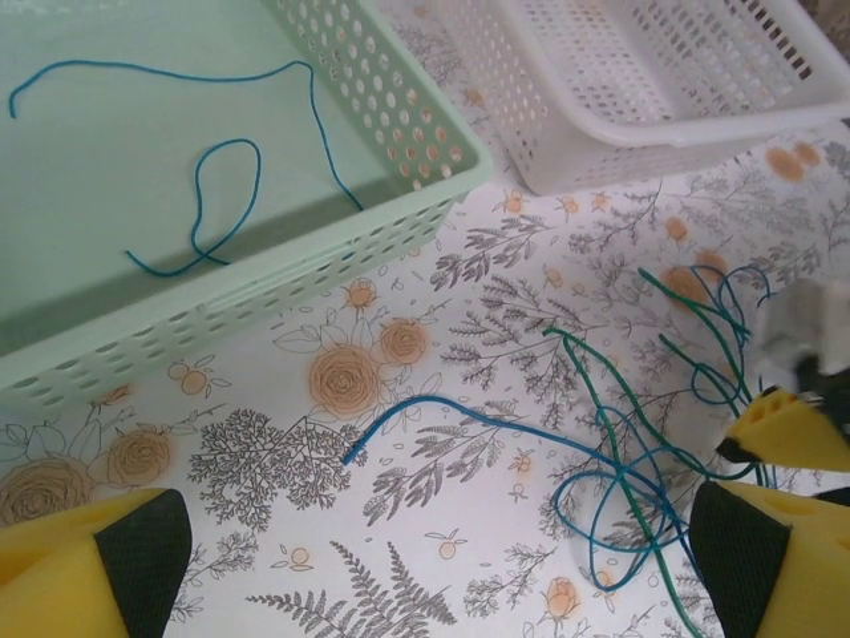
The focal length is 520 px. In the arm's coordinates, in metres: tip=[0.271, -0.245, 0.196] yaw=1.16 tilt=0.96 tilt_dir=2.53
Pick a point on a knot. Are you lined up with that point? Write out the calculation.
Knot: at (623, 475)
Where the gripper would land if lowered vertically: (338, 560)
Error right in the picture ≈ 0.163 m
Error up in the picture ≈ 0.046 m
Picture right, in the arm's axes = (cos(yaw), sin(yaw)) = (cos(1.16), sin(1.16)) = (0.399, 0.917)
Picture up, in the arm's axes = (-sin(yaw), cos(yaw)) = (-0.917, 0.399)
Move = error right × picture right + error up × picture up = 0.163 × (0.399, 0.917) + 0.046 × (-0.917, 0.399) = (0.023, 0.168) m
Goal = tip + move = (0.271, -0.245) + (0.023, 0.168) = (0.294, -0.077) m
Distance to move = √(0.023² + 0.168²) = 0.170 m
Lined up (within 0.02 m)? 0.170 ≥ 0.02, so no
